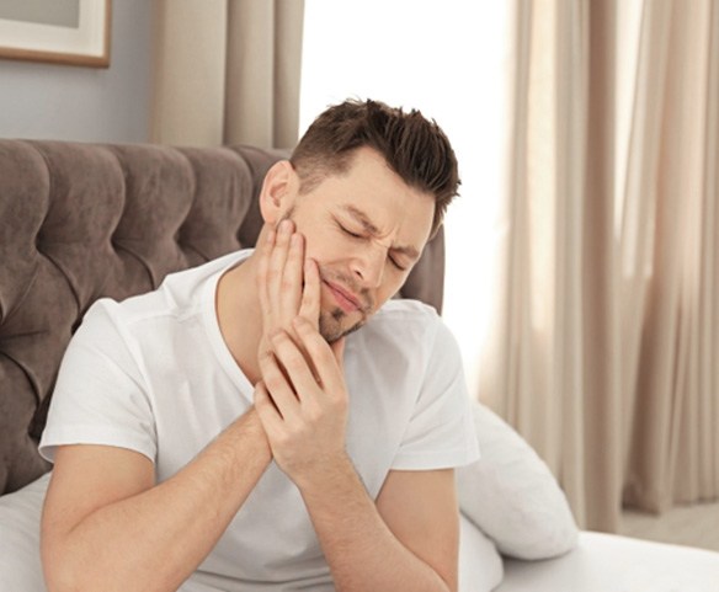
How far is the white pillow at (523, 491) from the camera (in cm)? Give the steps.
Edge pixels: (475, 402), (570, 551)
True size ≈ 32.4 cm
Size in the image = √((570 − 475)² + (551 − 402)²) = 177 px
Focal length ≈ 1290 px
Distance from the camera = focal length × true size ÷ size in the image = 1290 × 32.4 ÷ 177 = 236.1 cm
